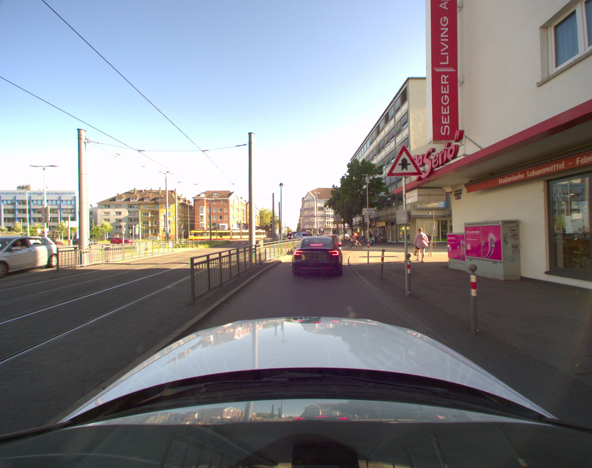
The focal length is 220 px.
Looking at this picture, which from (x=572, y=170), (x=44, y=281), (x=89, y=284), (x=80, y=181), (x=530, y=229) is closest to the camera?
(x=572, y=170)

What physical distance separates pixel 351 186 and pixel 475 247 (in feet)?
73.9

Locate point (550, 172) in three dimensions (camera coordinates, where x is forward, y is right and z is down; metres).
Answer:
(5.54, 6.27, -1.48)

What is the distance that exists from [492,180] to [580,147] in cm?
207

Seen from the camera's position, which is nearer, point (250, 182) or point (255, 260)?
point (255, 260)

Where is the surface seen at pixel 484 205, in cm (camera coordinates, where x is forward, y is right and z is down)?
(754, 629, -92)

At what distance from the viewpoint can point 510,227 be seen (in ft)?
21.0

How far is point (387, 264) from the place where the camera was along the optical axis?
1012 centimetres

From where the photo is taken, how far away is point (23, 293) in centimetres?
566

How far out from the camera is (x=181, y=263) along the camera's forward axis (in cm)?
1090

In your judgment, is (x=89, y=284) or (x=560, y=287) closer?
(x=560, y=287)

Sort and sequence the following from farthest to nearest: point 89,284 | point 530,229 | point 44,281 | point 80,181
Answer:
point 80,181
point 44,281
point 89,284
point 530,229

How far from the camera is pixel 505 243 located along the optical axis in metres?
6.39

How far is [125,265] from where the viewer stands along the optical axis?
10.7 metres

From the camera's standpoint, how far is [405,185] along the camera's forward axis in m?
9.66

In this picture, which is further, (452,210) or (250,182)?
(250,182)

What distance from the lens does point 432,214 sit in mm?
26377

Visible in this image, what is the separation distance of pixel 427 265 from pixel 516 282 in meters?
3.51

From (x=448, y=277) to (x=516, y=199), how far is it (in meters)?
2.90

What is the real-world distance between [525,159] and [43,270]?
1788 cm

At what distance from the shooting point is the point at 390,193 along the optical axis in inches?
1265

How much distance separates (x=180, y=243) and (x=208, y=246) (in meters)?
3.02

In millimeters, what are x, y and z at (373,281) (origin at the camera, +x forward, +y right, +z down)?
(6715, 2219, 1465)
